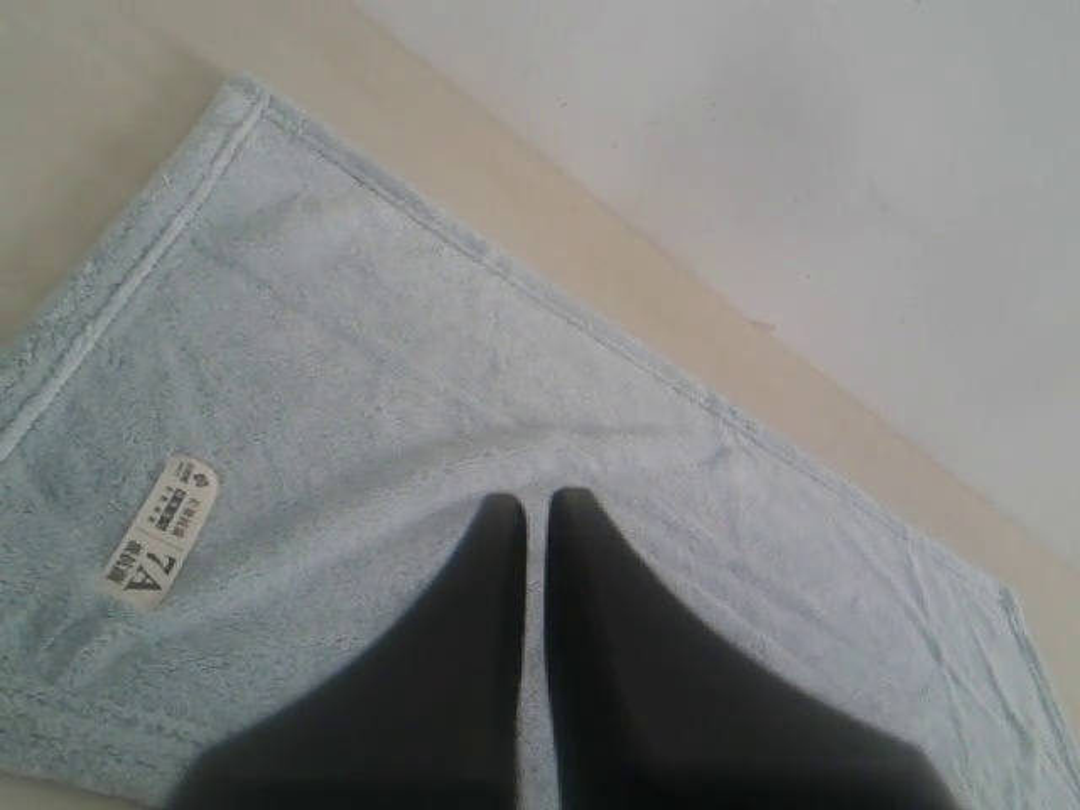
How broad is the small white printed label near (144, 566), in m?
0.020m
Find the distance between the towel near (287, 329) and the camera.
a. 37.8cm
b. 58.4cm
a. 37.8cm
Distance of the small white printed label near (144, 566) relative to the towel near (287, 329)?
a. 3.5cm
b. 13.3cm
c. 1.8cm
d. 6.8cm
b. 13.3cm
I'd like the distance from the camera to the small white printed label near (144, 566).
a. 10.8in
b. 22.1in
a. 10.8in
